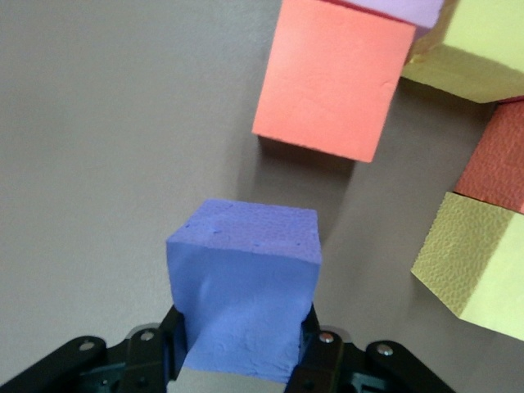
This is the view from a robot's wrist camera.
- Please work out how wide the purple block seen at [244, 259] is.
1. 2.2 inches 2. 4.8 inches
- 1
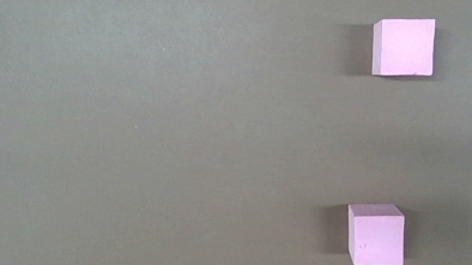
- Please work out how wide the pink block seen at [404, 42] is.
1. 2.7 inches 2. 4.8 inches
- 1
